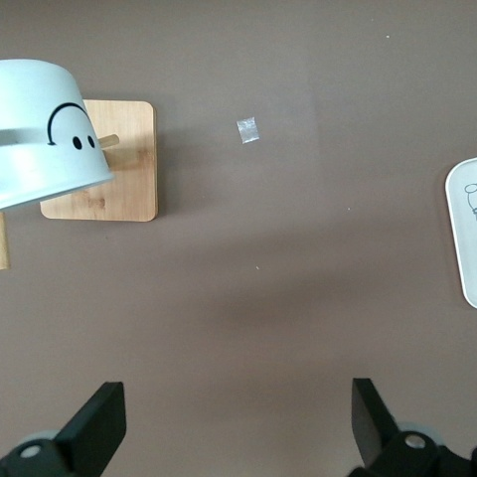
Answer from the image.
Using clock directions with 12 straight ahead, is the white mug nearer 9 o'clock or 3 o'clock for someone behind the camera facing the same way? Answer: 9 o'clock
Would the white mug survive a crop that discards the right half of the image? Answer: yes
